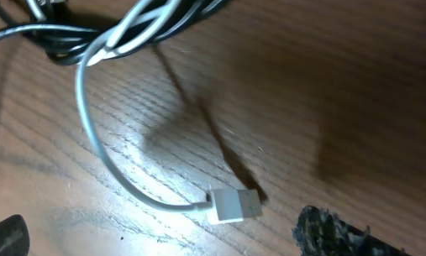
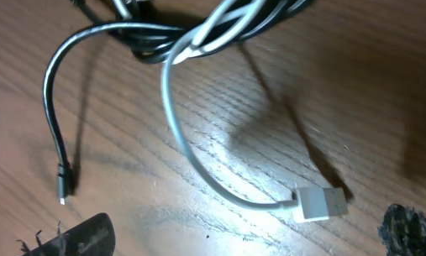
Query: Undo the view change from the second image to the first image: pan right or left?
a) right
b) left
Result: b
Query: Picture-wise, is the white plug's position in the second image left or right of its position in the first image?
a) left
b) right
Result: b
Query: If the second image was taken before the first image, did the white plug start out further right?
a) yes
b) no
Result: a
